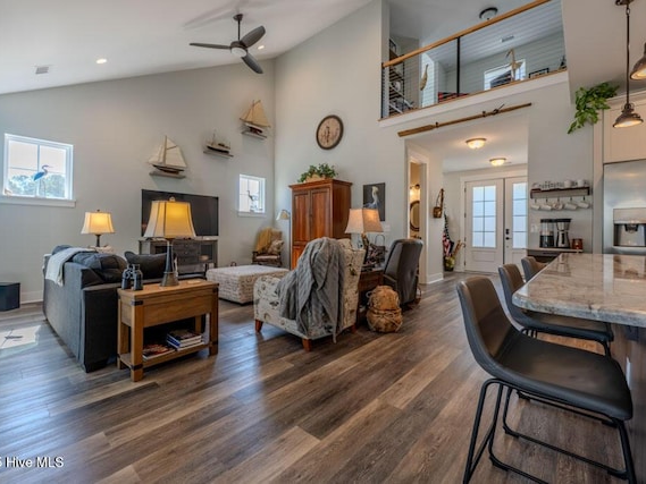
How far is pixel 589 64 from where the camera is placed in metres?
3.06

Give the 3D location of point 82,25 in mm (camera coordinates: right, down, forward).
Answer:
(-2494, -2246, 3216)

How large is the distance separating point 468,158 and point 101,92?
22.3ft

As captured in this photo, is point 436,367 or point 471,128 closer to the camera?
point 436,367

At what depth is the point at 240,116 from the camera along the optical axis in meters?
6.79

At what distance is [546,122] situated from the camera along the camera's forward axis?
157 inches

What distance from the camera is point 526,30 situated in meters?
6.44

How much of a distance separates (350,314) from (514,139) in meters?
4.35

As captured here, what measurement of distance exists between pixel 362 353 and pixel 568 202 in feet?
10.4

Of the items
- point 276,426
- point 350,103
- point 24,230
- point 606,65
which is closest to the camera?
point 276,426

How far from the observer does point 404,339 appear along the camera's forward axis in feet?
10.00

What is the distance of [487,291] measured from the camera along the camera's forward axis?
1.32 m

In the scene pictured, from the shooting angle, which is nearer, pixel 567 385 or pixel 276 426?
pixel 567 385

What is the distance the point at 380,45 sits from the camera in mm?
5537

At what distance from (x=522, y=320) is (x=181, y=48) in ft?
18.9

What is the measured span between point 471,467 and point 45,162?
601cm

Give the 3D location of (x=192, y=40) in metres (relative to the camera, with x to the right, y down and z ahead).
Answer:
(-2.01, -3.11, 4.79)

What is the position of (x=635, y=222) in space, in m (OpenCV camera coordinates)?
(3.08, -0.19, 3.10)

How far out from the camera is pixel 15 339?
2872 millimetres

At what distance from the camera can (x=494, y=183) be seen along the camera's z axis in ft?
24.1

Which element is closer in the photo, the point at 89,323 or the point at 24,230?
the point at 89,323

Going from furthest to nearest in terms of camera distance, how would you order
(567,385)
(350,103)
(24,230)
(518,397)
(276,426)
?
(350,103) > (24,230) > (518,397) > (276,426) > (567,385)

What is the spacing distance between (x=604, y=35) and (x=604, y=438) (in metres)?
3.01
